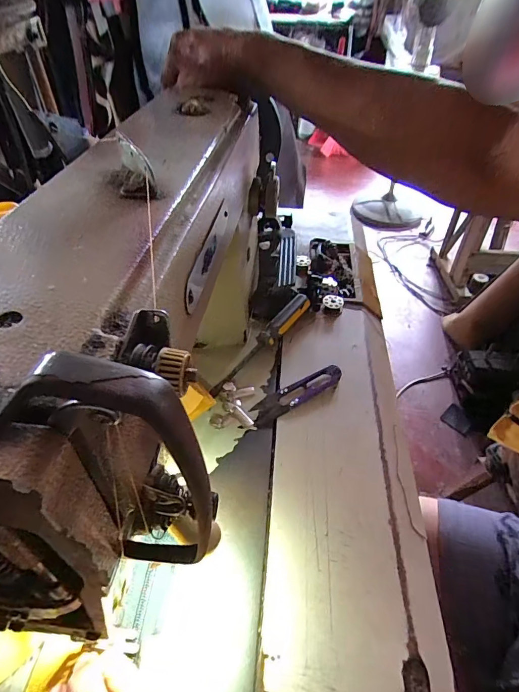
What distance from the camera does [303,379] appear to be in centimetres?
38.9

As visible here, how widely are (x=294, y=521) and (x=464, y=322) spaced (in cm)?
155.8

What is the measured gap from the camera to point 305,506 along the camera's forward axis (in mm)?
300

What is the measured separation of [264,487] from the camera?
0.312 m

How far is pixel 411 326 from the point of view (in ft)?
5.597

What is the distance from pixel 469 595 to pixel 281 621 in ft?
0.946

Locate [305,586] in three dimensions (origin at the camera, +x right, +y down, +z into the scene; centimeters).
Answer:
(3.0, 16.0, 26.0)

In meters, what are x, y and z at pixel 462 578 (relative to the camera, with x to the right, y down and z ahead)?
(0.222, 0.254, 0.429)

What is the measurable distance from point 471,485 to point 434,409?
0.531 metres

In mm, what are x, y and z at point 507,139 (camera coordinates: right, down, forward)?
(186, -155, 293)

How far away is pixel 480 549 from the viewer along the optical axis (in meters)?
0.435

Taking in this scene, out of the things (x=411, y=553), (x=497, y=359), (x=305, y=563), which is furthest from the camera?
(x=497, y=359)

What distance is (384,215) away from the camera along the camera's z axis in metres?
2.386

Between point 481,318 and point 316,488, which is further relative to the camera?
point 481,318

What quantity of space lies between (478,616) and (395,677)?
24.8 cm

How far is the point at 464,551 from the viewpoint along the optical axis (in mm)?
440

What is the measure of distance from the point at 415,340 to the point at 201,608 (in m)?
1.557

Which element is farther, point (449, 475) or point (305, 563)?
point (449, 475)

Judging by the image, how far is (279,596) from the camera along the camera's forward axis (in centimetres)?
25.6

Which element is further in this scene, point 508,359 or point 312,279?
point 508,359

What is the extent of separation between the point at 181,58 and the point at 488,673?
2.188ft

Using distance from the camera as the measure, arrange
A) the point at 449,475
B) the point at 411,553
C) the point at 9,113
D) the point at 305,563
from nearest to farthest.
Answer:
the point at 305,563 < the point at 411,553 < the point at 9,113 < the point at 449,475

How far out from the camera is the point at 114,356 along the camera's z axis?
0.372 feet
